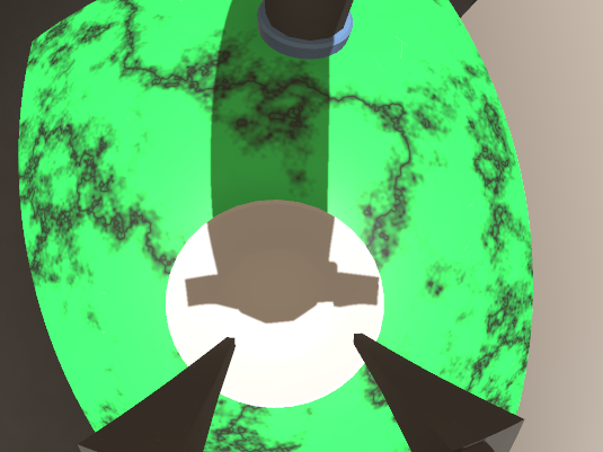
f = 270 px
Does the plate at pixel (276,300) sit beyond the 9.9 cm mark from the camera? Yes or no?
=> yes
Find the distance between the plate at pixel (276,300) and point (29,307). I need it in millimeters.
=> 541 mm
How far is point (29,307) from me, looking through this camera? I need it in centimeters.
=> 33.2 cm
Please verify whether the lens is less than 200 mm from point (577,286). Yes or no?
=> no
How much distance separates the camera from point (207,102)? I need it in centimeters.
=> 21.2 cm
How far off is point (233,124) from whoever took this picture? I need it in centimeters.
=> 21.4 cm
